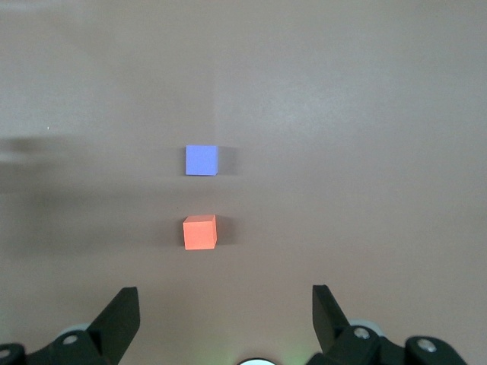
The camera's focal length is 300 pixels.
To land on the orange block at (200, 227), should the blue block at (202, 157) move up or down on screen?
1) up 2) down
2) down
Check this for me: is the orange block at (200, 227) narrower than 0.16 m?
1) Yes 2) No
1) Yes
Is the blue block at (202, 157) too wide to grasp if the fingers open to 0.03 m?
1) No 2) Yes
2) Yes
